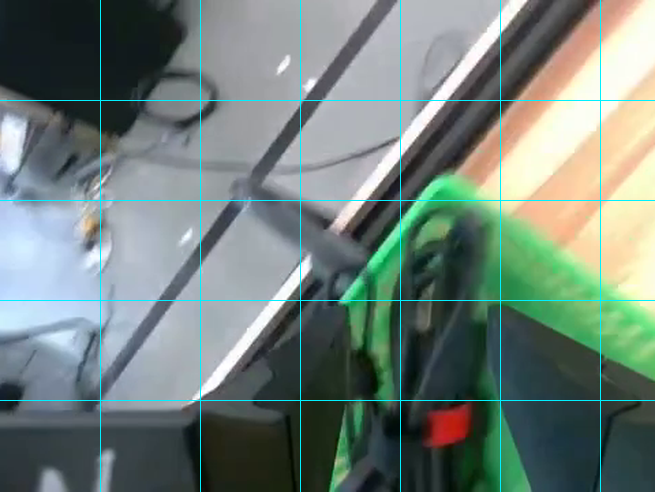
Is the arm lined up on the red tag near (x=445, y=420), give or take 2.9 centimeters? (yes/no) No
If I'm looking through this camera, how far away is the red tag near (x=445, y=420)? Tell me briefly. Maybe 15 centimeters.
